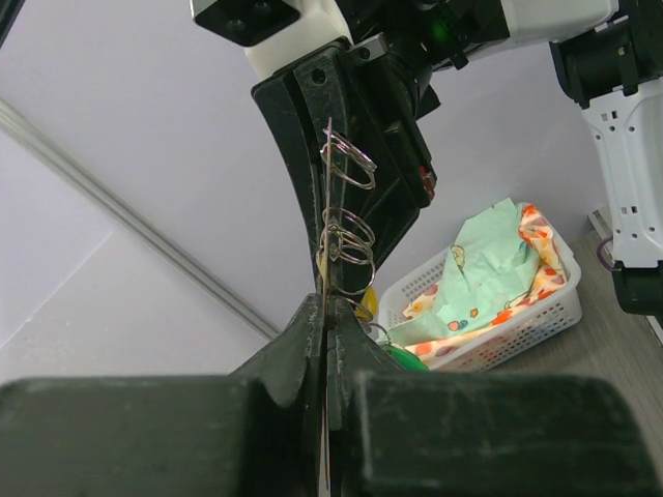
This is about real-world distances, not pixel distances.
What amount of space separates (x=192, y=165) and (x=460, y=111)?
1.689ft

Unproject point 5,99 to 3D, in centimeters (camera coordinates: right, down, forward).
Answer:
(-63.0, -28.8, 85.8)

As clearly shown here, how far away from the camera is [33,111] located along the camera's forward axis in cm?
86.4

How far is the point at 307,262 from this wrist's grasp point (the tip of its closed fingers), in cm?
83.6

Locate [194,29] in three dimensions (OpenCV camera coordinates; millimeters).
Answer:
(-227, -363, 739)

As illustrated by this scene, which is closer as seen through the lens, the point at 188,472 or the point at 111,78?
the point at 188,472

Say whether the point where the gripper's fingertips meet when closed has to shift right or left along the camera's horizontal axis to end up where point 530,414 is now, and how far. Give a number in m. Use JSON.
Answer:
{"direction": "right", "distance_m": 0.017}

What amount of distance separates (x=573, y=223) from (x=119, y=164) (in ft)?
2.95

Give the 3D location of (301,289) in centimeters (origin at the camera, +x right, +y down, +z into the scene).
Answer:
(-6.8, 9.4, 103.0)

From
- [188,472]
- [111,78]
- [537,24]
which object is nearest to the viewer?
[188,472]

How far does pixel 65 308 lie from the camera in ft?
2.56

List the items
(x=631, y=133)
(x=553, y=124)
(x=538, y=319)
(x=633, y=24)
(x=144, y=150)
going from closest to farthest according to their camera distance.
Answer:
(x=633, y=24)
(x=631, y=133)
(x=538, y=319)
(x=553, y=124)
(x=144, y=150)

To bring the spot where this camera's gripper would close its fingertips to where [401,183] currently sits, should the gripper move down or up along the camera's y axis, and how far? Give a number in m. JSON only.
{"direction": "up", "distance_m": 0.054}

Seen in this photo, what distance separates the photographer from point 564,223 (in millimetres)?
845

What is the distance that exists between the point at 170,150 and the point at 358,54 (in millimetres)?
737

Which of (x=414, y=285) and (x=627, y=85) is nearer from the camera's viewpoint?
(x=627, y=85)

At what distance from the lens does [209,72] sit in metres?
0.78

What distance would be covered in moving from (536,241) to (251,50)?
57.6 centimetres

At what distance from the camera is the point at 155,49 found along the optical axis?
766 millimetres

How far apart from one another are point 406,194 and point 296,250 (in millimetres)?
733

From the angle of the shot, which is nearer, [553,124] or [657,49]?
[657,49]

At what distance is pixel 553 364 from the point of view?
665mm

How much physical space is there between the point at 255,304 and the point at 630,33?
2.873 feet

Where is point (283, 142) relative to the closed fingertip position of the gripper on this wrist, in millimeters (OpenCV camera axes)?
(-23, -75, 87)

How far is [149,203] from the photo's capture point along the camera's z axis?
0.95m

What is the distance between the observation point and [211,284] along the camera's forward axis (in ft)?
3.40

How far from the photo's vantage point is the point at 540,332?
0.68 m
